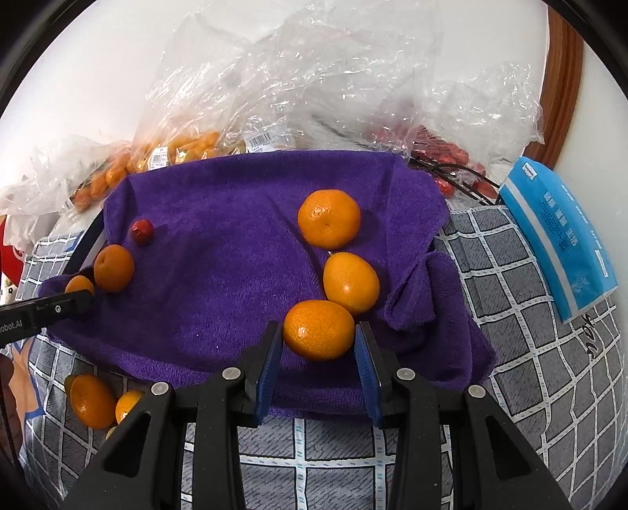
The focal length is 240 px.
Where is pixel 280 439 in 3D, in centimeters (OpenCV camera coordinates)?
(-2.0, 9.2, 10.4)

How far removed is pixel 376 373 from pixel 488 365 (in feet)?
0.285

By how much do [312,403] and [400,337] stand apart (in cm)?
6.4

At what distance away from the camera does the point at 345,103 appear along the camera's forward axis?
0.188 metres

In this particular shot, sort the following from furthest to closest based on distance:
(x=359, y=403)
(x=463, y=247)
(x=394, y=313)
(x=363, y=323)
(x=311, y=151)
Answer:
1. (x=311, y=151)
2. (x=463, y=247)
3. (x=394, y=313)
4. (x=363, y=323)
5. (x=359, y=403)

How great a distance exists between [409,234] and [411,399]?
0.118 meters

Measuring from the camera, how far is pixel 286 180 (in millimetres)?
218

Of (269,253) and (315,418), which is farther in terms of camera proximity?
(269,253)

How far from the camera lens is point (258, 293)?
0.511 ft

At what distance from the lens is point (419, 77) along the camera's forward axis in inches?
9.55

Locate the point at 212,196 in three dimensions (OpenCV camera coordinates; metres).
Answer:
(-0.108, -0.072, 0.222)

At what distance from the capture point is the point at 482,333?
0.414ft

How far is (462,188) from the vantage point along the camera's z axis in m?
0.209

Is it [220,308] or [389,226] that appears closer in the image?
[220,308]

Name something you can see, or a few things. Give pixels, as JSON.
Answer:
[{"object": "plain white wall", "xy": [98, 59]}]

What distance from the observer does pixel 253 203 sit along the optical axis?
0.211 metres

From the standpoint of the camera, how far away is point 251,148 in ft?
0.760

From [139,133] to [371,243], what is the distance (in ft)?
1.217
